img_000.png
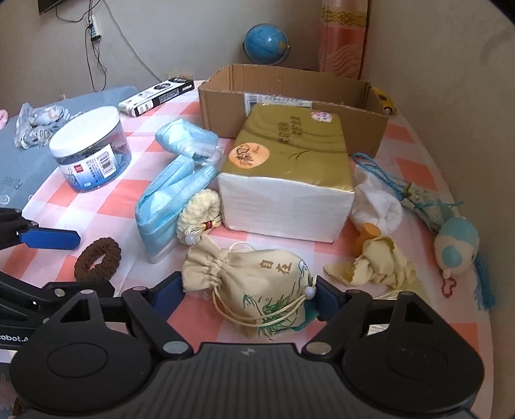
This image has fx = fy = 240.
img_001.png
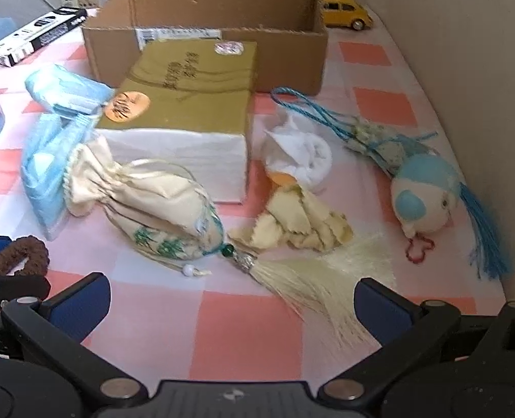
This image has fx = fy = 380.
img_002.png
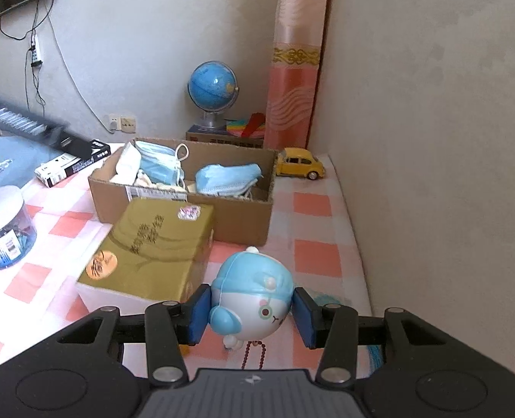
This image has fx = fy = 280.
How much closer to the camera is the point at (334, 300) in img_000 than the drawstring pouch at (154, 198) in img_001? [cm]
8.1 centimetres
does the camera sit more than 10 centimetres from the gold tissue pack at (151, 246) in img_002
yes
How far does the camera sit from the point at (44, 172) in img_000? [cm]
approx. 47.5 centimetres
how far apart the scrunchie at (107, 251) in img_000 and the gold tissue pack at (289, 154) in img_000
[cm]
approx. 16.6 centimetres
